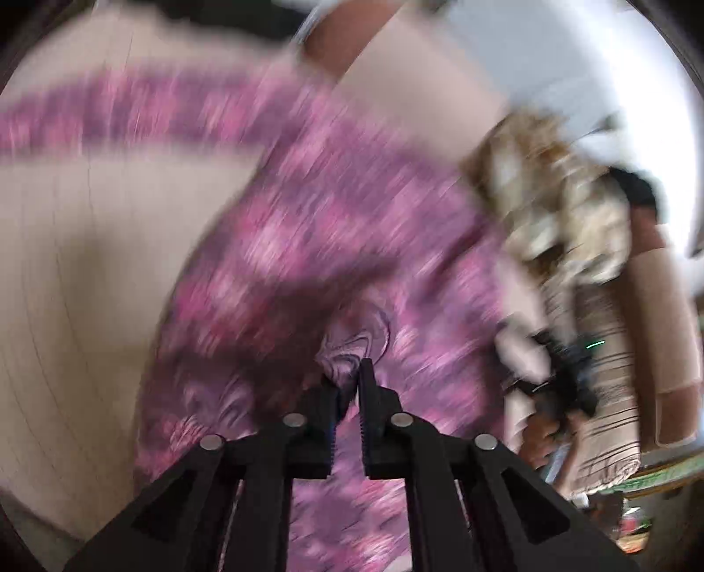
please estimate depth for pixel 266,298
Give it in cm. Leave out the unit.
18.5
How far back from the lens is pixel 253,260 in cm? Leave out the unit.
18.8
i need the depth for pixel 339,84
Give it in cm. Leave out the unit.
38.2
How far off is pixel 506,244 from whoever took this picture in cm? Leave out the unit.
50.3
